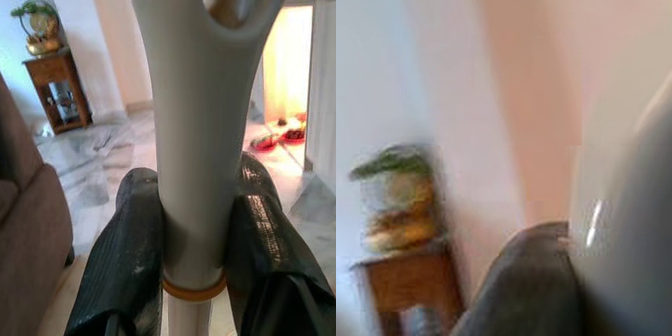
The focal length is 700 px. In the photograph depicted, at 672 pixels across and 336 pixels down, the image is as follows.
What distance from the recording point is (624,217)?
0.071m

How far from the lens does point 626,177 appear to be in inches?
2.76

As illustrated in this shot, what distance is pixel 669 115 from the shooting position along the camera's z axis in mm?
67

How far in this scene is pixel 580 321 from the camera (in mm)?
73
